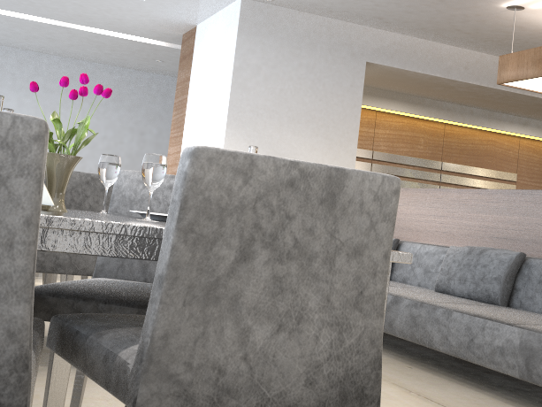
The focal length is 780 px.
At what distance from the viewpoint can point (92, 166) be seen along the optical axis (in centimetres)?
1058

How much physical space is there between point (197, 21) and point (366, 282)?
6.64m

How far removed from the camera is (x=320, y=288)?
122 centimetres

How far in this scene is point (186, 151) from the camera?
111 cm

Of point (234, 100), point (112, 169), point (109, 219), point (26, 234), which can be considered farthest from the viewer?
point (234, 100)

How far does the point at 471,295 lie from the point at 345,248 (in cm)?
335

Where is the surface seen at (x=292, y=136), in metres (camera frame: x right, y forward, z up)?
(0.18, 6.74, 0.58)

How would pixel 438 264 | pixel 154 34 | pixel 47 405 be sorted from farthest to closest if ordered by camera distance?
1. pixel 154 34
2. pixel 438 264
3. pixel 47 405

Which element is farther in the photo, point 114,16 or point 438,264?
point 114,16

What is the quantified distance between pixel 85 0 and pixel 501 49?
3953 millimetres

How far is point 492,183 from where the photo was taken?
9115mm

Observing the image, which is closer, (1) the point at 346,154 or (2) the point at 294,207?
(2) the point at 294,207

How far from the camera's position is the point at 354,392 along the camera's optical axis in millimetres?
1268

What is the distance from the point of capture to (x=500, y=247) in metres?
4.72

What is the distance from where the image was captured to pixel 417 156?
874 cm

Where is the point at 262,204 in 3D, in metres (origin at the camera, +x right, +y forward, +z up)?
(-0.01, 1.15, 0.00)

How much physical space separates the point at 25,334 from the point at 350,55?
6.22 meters

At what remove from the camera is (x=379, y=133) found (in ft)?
28.0

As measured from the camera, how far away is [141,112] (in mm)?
10819

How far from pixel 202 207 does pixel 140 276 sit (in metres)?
1.12

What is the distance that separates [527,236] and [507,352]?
1323 millimetres

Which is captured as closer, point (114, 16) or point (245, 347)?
point (245, 347)

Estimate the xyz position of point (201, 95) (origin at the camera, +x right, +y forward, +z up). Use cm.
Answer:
(-65, 729, 102)
